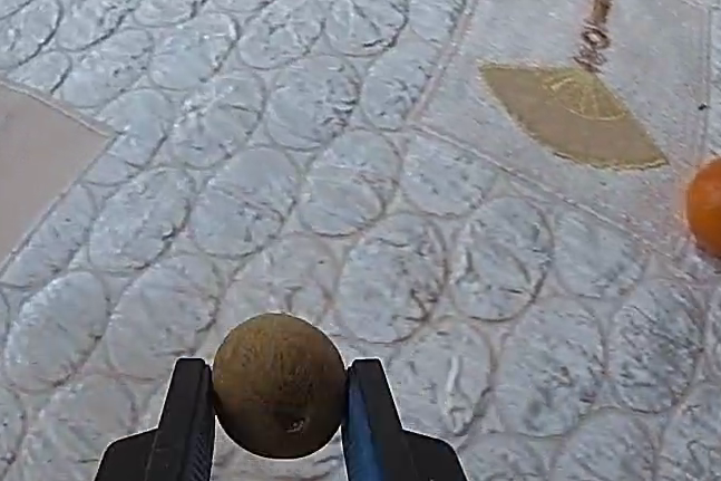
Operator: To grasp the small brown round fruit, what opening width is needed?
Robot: Approx. 0.023 m.
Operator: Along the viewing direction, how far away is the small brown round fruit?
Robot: Approx. 0.111 m.
